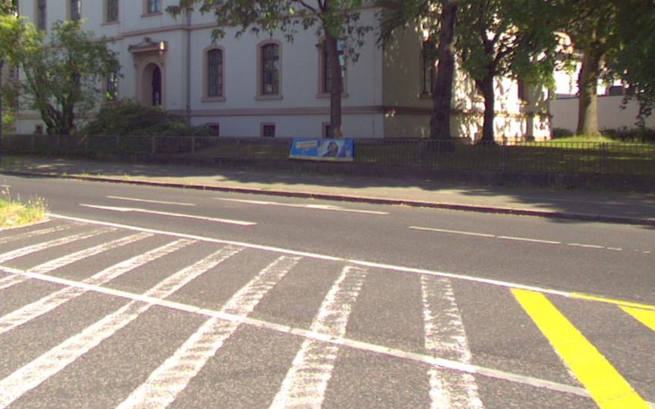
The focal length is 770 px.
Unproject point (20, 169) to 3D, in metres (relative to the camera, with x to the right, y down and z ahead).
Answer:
(-12.53, -1.36, 30.69)

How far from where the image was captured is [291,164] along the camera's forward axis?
25.0m

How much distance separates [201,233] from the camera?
10968 mm

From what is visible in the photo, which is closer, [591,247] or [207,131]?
[591,247]

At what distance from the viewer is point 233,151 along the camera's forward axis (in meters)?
30.1

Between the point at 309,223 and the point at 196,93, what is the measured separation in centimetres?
2428

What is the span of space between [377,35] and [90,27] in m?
18.9

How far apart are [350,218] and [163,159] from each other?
55.1 feet

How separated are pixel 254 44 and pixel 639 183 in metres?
19.8

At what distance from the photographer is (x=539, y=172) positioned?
19548 millimetres

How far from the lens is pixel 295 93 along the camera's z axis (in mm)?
32270

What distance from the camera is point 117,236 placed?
10.3 meters

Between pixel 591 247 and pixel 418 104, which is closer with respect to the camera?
pixel 591 247

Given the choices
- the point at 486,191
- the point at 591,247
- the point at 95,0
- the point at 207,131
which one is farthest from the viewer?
the point at 95,0

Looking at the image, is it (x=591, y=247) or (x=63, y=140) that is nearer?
(x=591, y=247)

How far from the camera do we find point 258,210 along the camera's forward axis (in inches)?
609

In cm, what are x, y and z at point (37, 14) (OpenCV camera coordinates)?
(-1741, -1104, 4431)

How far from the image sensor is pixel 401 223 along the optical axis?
13.7 meters

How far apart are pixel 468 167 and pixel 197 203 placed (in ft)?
28.3

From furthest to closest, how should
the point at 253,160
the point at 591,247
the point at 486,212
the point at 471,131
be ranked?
1. the point at 471,131
2. the point at 253,160
3. the point at 486,212
4. the point at 591,247

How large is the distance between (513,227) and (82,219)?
7112 millimetres

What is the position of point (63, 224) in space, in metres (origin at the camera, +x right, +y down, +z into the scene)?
(-4.00, 0.30, 11.56)

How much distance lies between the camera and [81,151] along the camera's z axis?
3387cm
